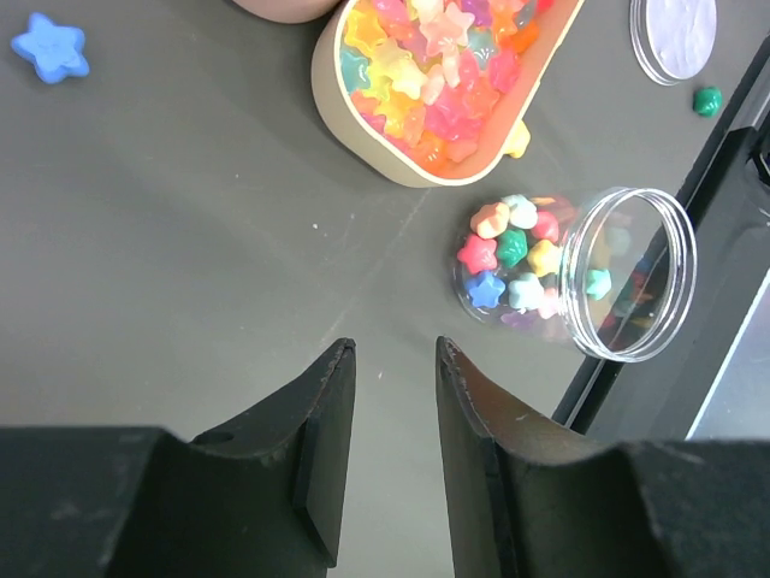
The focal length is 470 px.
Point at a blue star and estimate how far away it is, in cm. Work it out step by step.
Location: (52, 47)
Opposite edges: (35, 69), (75, 28)
Size in the image = √((75 − 35)² + (69 − 28)²) = 57 px
True size ≈ 2.2 cm
Distance = focal length × true size / size in the image = 470 × 2.2 / 57 = 18.1 cm
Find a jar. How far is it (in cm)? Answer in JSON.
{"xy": [629, 283], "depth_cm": 36.8}
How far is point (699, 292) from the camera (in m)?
0.405
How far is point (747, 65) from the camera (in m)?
0.406
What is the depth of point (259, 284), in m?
0.235
